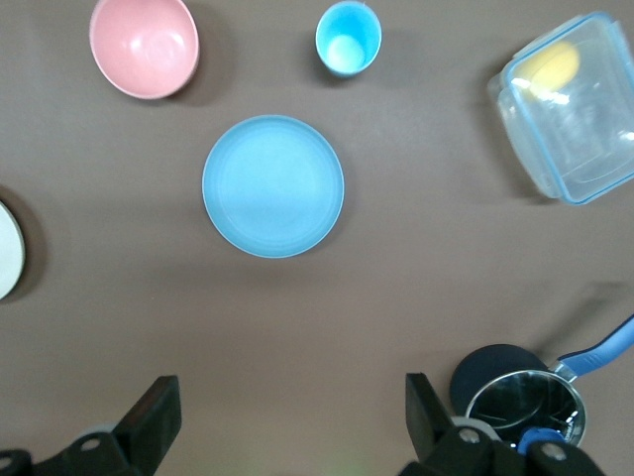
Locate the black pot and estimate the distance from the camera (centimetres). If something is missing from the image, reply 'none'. <520, 402>, 59 cm
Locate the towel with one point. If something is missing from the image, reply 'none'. none
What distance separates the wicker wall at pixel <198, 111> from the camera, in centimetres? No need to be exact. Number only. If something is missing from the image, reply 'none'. none
